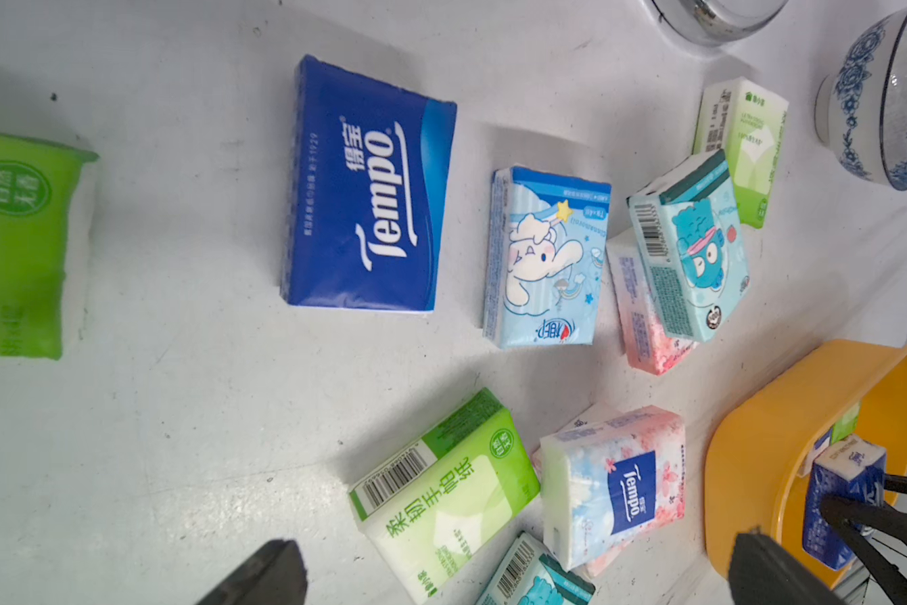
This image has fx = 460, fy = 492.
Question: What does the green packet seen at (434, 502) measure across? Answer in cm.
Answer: ~7.1 cm

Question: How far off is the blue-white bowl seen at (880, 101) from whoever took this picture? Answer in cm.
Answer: ~28.6 cm

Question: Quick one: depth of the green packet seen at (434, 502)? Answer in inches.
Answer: ~7.4 in

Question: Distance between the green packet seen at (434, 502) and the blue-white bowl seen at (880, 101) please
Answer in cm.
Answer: ~34.3 cm

